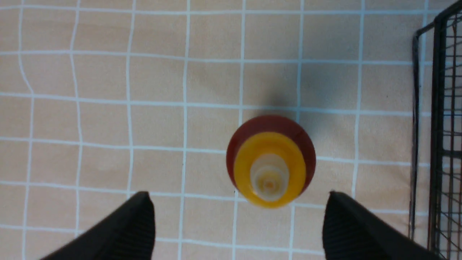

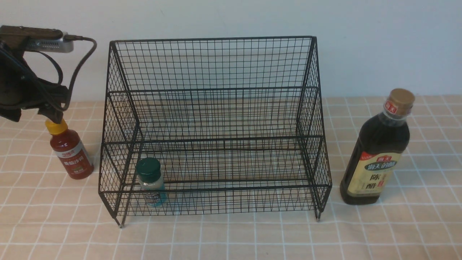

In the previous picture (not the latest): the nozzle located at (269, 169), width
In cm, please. 1.5
